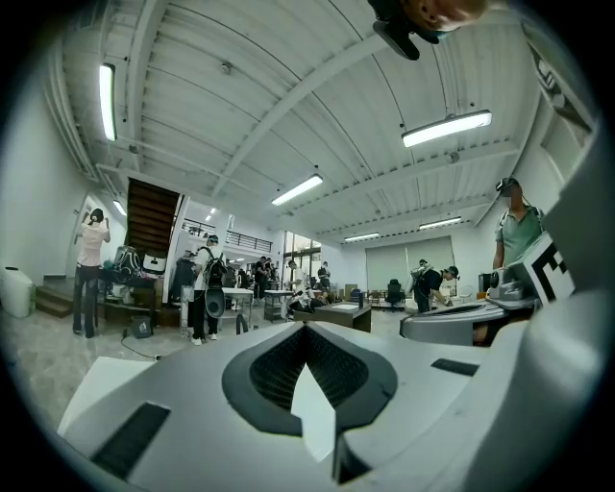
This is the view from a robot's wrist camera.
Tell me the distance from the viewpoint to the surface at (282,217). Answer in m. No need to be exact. 4.2 m
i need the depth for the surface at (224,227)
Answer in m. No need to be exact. 3.0 m
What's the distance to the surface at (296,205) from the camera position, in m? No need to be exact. 3.5 m
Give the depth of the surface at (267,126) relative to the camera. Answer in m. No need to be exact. 1.3 m
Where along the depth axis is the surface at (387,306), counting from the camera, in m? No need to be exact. 4.7 m
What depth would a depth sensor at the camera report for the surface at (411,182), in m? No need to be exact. 2.3 m
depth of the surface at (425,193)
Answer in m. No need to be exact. 2.5 m
